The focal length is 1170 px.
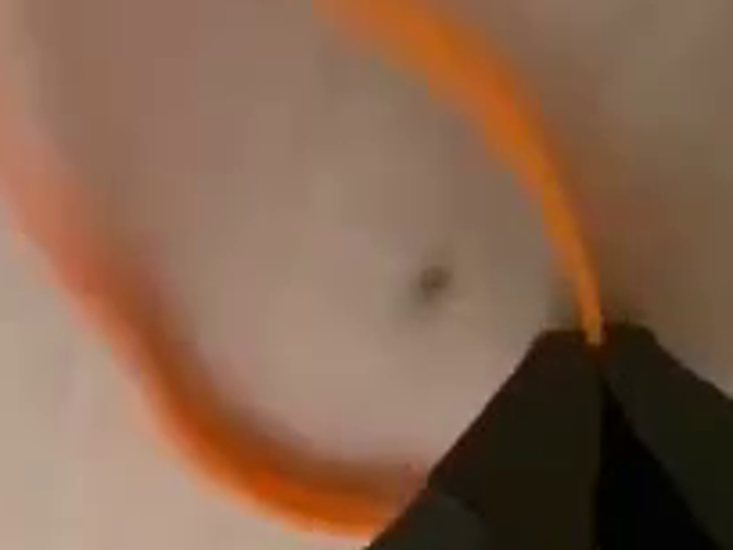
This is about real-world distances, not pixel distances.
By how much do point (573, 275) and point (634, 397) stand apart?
0.018 m

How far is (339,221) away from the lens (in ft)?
0.354

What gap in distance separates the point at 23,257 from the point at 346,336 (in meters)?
0.032

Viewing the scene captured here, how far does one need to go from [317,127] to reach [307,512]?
4.1 centimetres

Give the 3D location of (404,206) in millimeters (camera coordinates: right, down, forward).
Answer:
(4, -6, 106)

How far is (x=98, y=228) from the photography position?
0.113 metres

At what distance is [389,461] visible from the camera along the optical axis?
0.118 meters

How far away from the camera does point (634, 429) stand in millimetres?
84

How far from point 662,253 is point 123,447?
58 mm

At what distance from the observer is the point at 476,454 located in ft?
0.255

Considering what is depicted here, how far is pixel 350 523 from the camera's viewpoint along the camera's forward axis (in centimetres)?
12.2

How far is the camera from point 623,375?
0.092 meters

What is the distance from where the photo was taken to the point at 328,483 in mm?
120

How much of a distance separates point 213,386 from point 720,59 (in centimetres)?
5.8

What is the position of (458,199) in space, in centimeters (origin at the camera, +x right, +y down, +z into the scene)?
(0.8, -0.7, 10.5)

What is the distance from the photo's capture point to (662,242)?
10.2 centimetres

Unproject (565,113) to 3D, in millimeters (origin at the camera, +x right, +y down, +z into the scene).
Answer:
(17, -14, 99)
